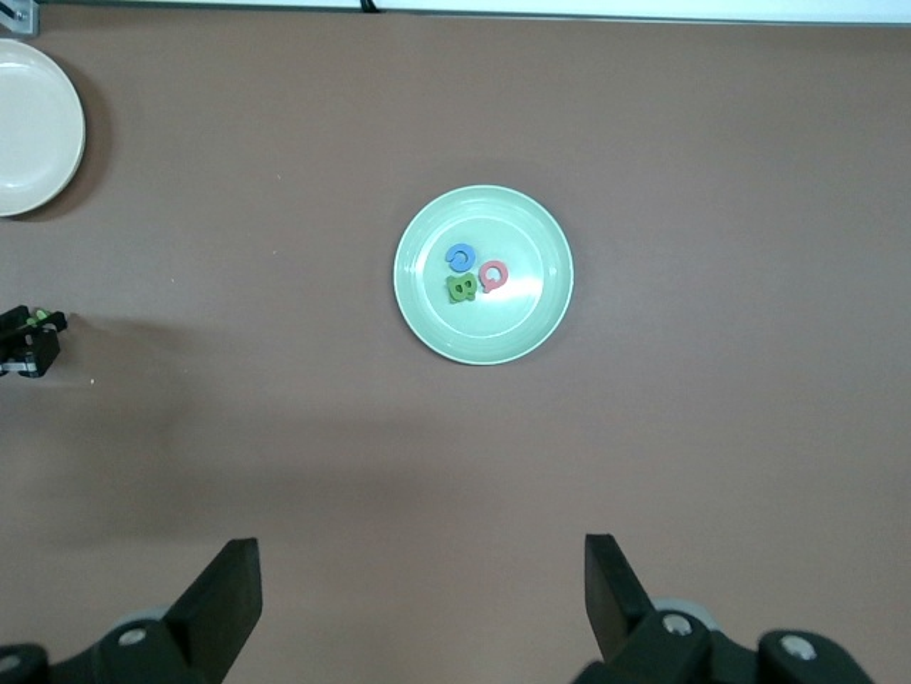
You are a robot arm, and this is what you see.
Q: Sliding the camera sideways to get the cream-beige plate seen at (29, 128) out of the shot quickest, which way should it move, right or left?
A: right
Q: Moving the cream-beige plate seen at (29, 128) away from the photo's centre by pulling: which side is the puller on, right or left?
A: left
